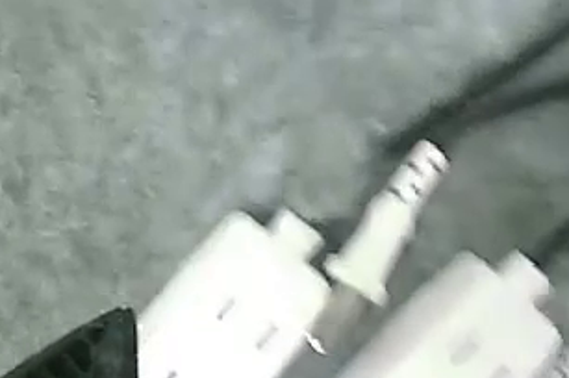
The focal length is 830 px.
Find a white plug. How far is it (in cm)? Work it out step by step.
Pixel: (388, 226)
Opposite edges: (351, 289), (419, 141)
Size in the image = sqrt((419 - 351)^2 + (289 - 141)^2) = 163 px
Actual size: about 3.9 cm
Depth = focal length * actual size / size in the image = 830 * 3.9 / 163 = 19.9 cm
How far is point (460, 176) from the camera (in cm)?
20.0
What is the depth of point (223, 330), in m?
0.190
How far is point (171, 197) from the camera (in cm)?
19.7
